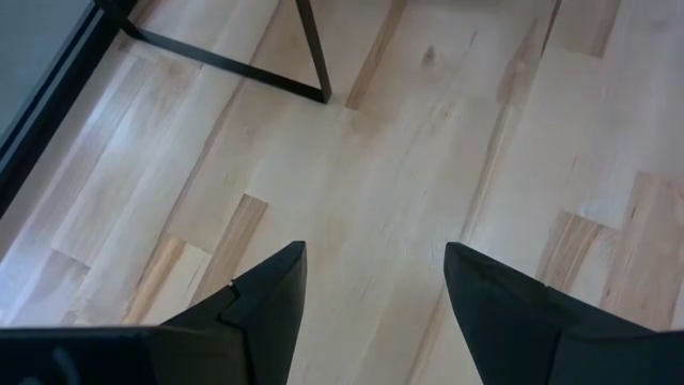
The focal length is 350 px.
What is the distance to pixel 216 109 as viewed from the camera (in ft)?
0.950

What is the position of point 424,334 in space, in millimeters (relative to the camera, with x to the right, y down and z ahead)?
(54, 94, 235)

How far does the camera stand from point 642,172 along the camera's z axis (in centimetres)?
25.0

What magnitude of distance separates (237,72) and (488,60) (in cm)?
21.1

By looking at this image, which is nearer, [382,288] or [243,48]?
[382,288]

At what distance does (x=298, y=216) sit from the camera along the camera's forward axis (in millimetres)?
262

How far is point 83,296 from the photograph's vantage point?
25.9 cm

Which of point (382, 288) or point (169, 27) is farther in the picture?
point (169, 27)

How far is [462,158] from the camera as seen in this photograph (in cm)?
26.3

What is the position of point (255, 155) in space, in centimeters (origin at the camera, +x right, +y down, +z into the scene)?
(-7.1, -3.2, 27.6)

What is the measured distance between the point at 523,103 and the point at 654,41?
11.9 centimetres

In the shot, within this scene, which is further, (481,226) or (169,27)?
(169,27)

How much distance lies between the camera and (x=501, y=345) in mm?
75

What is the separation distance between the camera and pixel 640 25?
279mm

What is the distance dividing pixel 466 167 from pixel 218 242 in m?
0.196

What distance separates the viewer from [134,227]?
0.269 m

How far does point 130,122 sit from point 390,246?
24.1 cm

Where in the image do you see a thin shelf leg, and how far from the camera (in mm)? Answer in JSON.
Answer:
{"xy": [314, 52], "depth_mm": 230}
